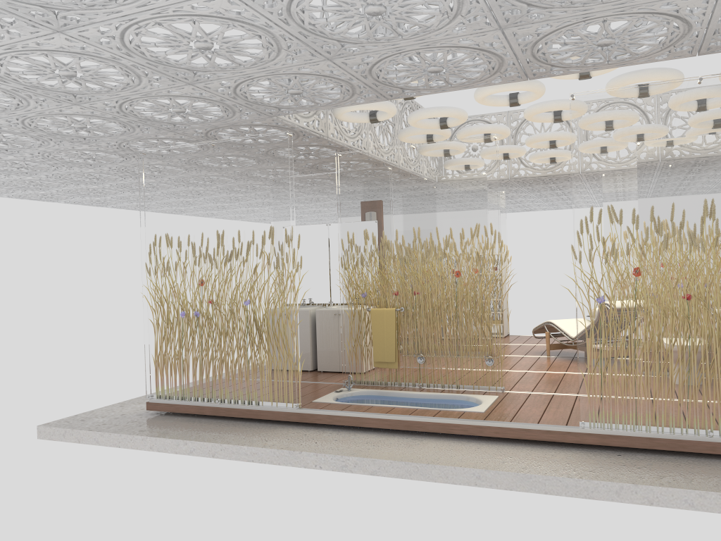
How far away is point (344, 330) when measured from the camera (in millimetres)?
7013

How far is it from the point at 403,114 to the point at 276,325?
196 inches

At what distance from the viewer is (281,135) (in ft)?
19.2

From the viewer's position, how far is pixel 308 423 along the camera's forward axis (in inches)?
236

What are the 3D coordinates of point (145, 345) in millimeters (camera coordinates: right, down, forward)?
(-2253, 785, 6539)

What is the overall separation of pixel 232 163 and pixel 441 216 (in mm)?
2196

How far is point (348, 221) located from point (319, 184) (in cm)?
171

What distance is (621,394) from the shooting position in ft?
15.5

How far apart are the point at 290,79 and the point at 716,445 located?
469 cm

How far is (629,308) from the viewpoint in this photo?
4.70 meters

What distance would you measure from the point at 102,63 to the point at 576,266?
3784 mm

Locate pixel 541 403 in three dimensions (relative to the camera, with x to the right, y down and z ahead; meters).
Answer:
(1.67, 1.23, 5.79)

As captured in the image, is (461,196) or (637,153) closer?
(637,153)

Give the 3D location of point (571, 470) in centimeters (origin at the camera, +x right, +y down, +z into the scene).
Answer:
(148, 141, 439)

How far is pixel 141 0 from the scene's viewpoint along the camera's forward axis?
3.38 metres

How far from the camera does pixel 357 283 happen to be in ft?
22.8

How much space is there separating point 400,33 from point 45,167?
6369 mm

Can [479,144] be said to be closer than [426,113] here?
Yes

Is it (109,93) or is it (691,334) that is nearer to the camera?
(691,334)

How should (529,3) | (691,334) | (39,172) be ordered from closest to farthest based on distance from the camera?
(529,3) < (691,334) < (39,172)

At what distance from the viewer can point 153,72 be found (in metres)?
4.59

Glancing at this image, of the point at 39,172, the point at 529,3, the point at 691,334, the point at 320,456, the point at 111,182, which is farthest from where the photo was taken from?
the point at 111,182

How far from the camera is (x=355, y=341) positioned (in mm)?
6963
